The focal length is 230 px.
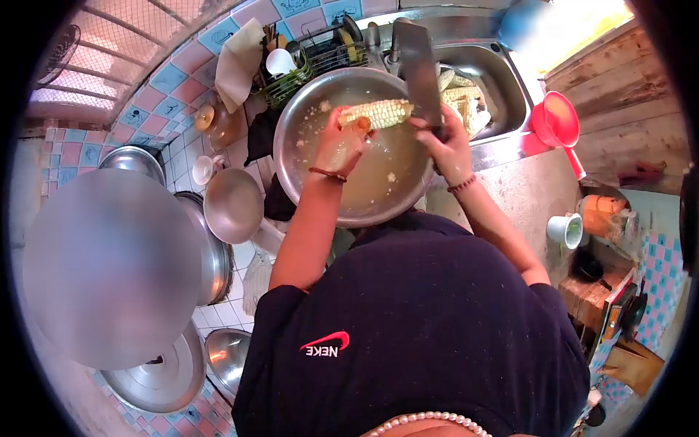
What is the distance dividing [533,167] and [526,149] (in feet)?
3.353

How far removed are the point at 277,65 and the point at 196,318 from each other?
3.145 feet

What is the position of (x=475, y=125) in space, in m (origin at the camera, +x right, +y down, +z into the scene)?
(0.367, -0.289, 0.571)

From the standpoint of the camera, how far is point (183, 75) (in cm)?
38.0

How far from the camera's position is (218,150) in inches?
22.01

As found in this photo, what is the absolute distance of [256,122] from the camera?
59.7 cm

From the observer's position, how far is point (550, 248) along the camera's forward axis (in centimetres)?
125.4

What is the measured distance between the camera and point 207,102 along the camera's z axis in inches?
20.90

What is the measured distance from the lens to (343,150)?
0.339 meters

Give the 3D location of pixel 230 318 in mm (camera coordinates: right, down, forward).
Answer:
(-470, 370, 693)

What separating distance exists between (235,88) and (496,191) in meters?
1.502

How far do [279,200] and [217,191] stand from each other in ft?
0.653

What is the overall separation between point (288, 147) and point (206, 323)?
2.528 ft

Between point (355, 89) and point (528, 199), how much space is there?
1.448 meters

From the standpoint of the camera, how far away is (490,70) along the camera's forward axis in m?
0.636

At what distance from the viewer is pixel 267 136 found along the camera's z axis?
1.995ft

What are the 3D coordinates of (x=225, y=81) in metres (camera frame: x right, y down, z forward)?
(-0.299, -0.319, 0.378)

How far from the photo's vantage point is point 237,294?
2.214ft
